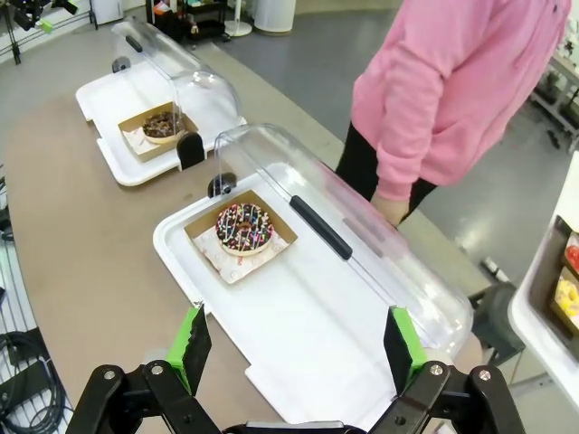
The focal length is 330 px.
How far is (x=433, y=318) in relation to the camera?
31.7 centimetres

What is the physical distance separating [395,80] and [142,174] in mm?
478

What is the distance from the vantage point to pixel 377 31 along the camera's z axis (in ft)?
11.918

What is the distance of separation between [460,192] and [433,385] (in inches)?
92.38

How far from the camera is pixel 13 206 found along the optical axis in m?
0.522

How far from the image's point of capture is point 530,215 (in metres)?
2.106

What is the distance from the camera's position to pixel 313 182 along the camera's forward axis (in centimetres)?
40.2

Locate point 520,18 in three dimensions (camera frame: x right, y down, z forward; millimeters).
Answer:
(350, -312, 335)

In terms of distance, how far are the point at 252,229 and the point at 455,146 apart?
406mm

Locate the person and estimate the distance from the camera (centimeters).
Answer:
(461, 90), 46.9 centimeters

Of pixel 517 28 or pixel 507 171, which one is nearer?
pixel 517 28

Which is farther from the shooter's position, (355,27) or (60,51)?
(355,27)

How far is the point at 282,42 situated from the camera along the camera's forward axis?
2.956 m

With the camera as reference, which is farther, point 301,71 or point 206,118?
point 301,71

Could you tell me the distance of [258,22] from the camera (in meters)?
2.907

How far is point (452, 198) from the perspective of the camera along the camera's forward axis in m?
2.055

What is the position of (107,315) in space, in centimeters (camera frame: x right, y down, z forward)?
(-28.7, 14.3, 44.7)

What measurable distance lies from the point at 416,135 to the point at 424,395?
0.481 m
